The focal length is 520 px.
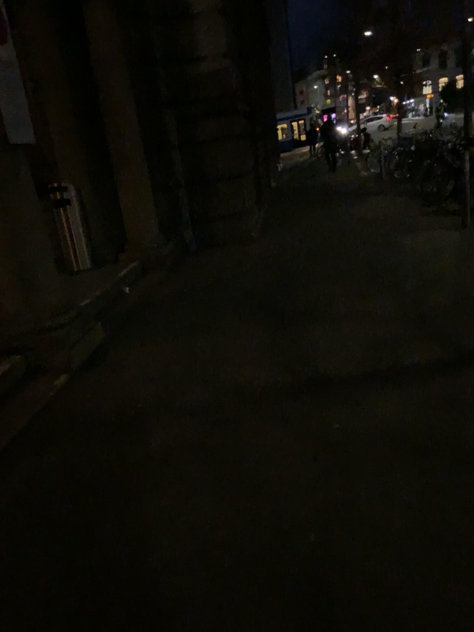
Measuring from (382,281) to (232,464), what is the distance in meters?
2.90

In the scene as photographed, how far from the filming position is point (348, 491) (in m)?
2.16

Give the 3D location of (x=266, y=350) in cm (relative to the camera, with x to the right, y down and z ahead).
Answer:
(21, 29, 364)

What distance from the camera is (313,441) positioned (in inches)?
99.8

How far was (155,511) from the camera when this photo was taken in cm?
218

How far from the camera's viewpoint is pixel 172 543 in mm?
1994

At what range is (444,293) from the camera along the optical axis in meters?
4.25

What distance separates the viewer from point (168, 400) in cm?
312

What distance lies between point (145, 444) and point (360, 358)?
1.48m

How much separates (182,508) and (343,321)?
2227 mm

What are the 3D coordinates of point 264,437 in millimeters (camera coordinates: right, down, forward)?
(142, 642, 2623)

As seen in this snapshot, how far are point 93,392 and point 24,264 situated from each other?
105 centimetres

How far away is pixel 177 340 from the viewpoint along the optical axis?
402 cm

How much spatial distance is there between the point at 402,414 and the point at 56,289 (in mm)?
2563

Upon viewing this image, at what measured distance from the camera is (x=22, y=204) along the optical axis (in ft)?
11.6

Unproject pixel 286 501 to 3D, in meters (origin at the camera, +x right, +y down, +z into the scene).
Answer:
(0.21, 0.79, 2.15)

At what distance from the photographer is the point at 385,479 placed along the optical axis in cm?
220
